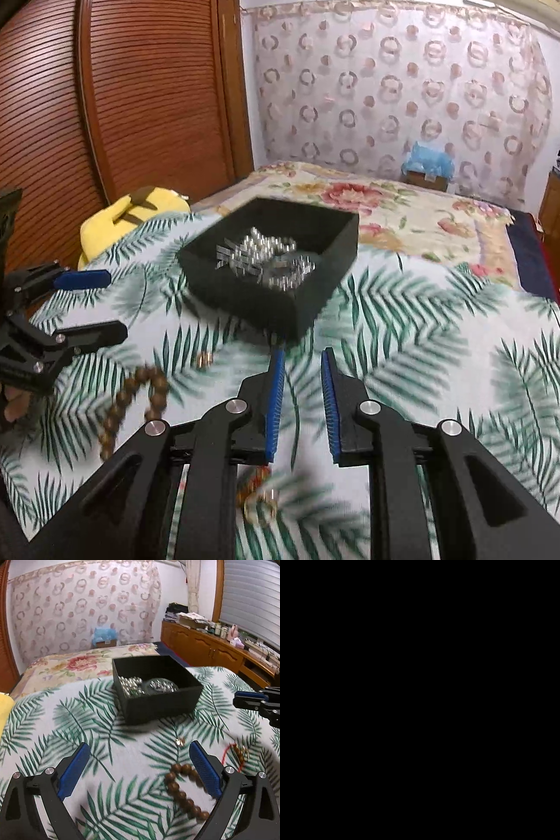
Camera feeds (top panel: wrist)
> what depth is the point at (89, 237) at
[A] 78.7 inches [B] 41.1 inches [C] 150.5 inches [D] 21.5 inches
D
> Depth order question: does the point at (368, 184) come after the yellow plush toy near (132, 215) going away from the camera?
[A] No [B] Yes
B
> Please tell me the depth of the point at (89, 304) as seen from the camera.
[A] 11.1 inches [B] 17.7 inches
A
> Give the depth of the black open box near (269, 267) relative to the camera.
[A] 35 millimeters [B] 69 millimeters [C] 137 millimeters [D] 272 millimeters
D
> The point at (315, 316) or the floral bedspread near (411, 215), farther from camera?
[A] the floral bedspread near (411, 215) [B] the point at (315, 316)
A
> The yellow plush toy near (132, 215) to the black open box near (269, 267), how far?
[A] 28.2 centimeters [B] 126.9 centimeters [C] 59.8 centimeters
C
